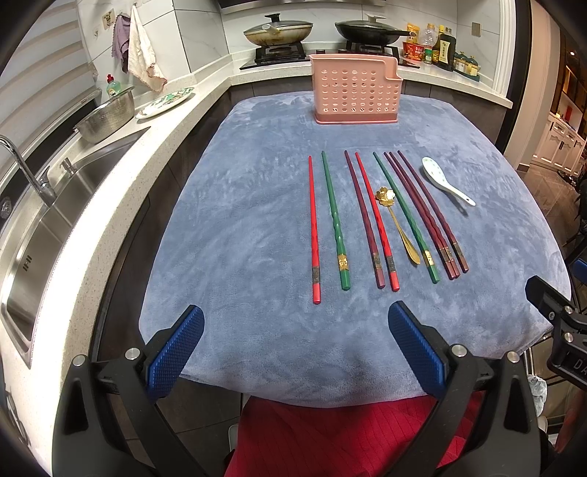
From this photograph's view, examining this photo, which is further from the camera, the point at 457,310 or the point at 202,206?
the point at 202,206

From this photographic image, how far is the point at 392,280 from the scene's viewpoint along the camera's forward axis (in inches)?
8.50

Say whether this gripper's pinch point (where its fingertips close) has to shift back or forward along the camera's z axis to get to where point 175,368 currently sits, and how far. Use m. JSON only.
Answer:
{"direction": "back", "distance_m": 0.058}

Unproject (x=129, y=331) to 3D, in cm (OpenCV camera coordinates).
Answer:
(-23.8, 13.5, 24.2)

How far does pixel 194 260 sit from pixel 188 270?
1.6cm

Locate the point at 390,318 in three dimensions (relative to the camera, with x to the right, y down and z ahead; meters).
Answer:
(0.052, 0.043, 0.109)

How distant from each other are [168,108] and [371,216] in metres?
0.588

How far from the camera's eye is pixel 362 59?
0.990 ft

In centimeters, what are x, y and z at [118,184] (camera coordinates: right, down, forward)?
(-29.0, -8.8, 28.2)

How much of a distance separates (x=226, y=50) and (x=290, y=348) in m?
1.453

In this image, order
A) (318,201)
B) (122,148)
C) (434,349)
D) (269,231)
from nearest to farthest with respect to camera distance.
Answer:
(434,349) < (269,231) < (318,201) < (122,148)

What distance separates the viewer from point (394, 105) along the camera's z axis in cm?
38.6

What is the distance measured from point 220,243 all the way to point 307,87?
2.372ft

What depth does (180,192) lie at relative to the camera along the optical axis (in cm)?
44.3

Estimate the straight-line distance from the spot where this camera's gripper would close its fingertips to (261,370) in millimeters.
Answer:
109

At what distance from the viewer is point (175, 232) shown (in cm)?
29.6

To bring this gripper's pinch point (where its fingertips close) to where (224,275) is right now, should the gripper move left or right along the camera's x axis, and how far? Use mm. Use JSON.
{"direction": "left", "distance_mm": 79}

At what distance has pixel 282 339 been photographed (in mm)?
201

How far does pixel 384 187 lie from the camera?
0.947 feet

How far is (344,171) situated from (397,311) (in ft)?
0.874

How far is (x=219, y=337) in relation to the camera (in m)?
0.207

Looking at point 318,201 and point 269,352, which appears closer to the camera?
point 269,352

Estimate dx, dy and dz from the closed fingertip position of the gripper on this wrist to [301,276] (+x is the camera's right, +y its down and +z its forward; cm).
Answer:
(0.8, 0.5, 10.8)

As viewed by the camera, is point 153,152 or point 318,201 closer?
point 318,201

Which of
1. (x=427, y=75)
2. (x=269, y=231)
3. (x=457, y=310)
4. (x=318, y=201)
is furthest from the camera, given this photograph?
(x=427, y=75)

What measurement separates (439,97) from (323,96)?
696mm

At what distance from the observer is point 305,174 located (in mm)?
332
